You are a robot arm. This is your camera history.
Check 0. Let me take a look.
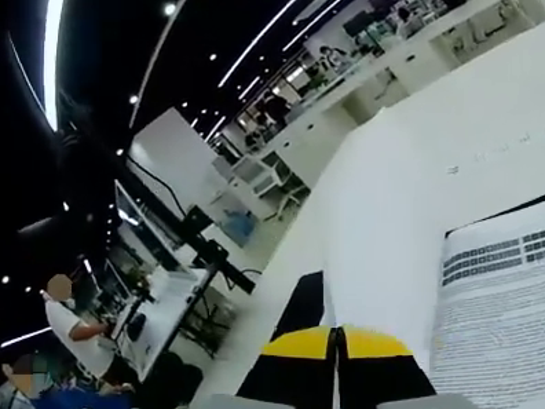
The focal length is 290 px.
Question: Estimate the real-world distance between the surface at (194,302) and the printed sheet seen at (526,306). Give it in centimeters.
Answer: Roughly 51.1 cm in a straight line.

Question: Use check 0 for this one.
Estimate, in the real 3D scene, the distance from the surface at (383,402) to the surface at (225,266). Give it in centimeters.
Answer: roughly 68.5 cm

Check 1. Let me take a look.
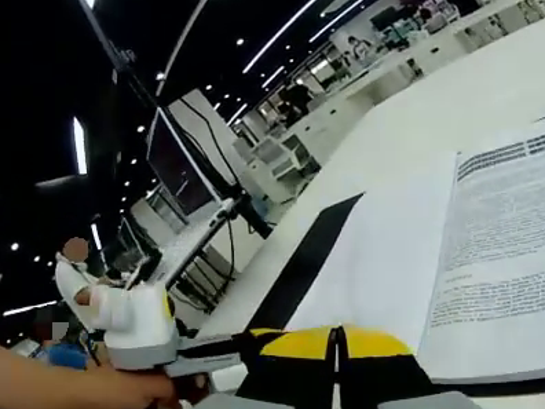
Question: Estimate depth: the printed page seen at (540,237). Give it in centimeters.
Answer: The printed page seen at (540,237) sits about 14.0 cm away.

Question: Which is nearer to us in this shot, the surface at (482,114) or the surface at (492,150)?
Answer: Closer: the surface at (492,150)

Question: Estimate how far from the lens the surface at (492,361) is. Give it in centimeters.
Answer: I'd say 11.3 cm.

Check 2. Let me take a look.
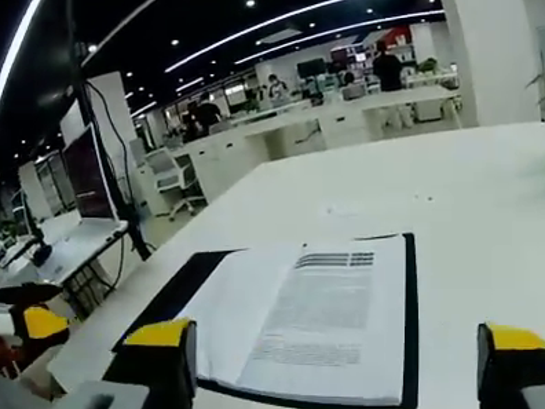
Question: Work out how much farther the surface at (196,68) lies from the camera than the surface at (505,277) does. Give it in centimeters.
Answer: Approximately 532.7 cm.

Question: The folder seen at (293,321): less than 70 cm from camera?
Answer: Yes.

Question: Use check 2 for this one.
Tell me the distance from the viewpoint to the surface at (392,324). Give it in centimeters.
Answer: Looks like 29.2 cm.

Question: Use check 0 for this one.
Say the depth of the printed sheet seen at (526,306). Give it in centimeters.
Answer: Estimated at 15.6 cm.

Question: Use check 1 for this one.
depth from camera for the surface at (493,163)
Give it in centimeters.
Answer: Around 24.5 cm.

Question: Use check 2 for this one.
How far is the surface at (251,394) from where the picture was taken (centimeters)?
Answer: Estimated at 28.2 cm.

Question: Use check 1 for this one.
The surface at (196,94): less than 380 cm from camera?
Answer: No.

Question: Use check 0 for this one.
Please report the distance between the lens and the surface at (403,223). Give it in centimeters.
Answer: I'd estimate 40.3 cm.

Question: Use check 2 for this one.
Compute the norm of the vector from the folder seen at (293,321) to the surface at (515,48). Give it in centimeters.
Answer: 294.0 cm or so.

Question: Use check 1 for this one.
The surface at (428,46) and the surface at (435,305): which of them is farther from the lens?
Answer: The more distant is the surface at (428,46).

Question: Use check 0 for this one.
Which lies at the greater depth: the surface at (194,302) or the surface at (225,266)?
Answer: The surface at (225,266) is farther.

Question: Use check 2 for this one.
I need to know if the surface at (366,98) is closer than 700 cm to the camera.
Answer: Yes.

